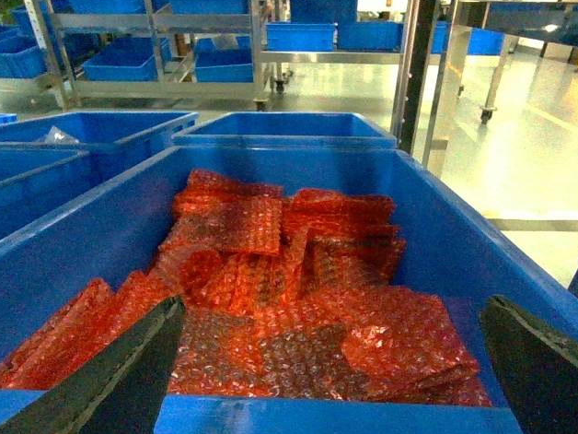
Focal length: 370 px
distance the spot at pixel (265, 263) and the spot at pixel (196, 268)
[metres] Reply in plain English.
The distance of the spot at pixel (265, 263) from the spot at pixel (196, 268) is about 0.075 m.
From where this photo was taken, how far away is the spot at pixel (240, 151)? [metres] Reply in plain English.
Seen from the camera, the spot at pixel (240, 151) lies at a depth of 0.554 m.
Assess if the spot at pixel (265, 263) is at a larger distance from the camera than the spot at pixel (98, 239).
Yes
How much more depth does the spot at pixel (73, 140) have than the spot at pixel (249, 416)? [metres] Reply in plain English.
The difference in camera distance, the spot at pixel (73, 140) minus the spot at pixel (249, 416), is 0.710 m.
